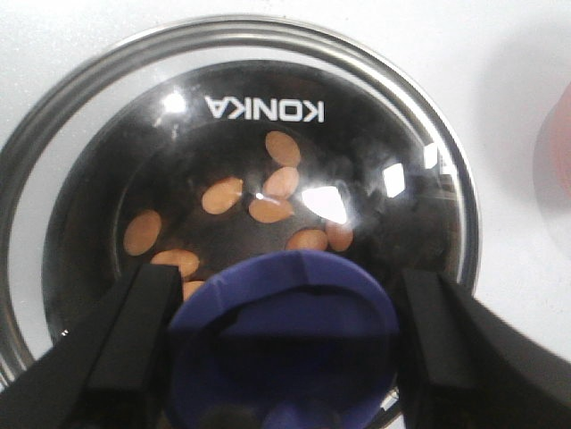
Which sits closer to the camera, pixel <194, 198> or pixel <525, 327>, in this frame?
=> pixel <194, 198>
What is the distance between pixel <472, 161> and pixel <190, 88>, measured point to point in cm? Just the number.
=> 18.6
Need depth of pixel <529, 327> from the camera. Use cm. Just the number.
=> 31.0
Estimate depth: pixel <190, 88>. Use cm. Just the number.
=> 24.4
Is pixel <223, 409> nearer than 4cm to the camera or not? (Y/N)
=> N
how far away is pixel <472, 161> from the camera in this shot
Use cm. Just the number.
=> 29.3
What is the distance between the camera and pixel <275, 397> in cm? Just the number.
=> 10.5
